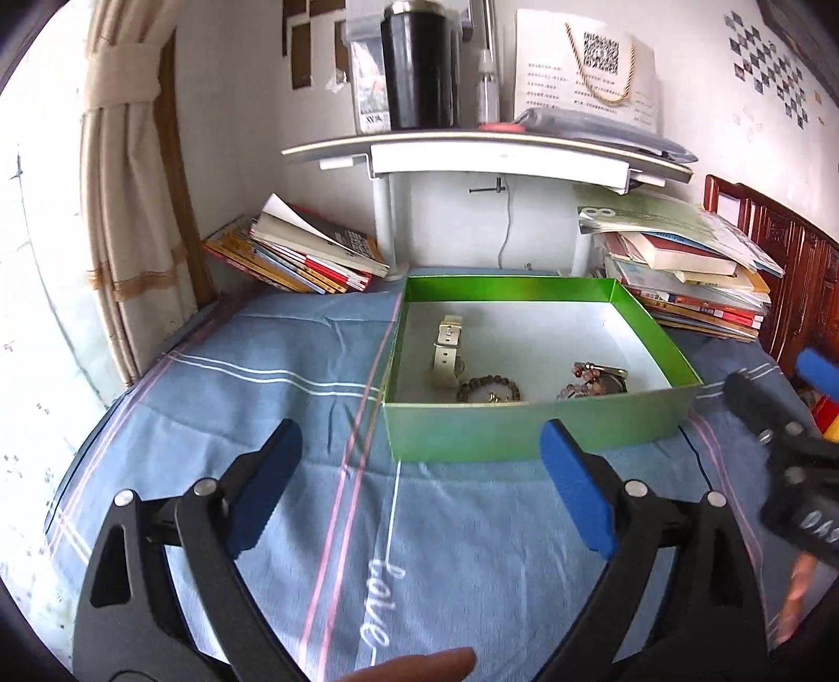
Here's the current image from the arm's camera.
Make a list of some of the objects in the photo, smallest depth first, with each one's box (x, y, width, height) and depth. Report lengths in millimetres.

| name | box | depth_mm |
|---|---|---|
| white watch | [432, 315, 32, 74] | 294 |
| dark bead bracelet | [456, 375, 65, 28] | 316 |
| book | [575, 184, 209, 93] | 329 |
| book | [604, 256, 164, 60] | 338 |
| green box | [384, 275, 318, 187] | 401 |
| book | [251, 195, 138, 81] | 454 |
| book | [203, 225, 111, 68] | 476 |

